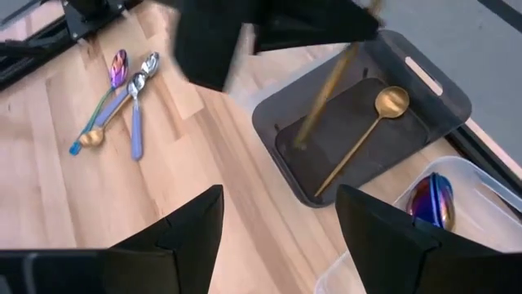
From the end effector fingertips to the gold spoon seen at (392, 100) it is 11.6 inches.
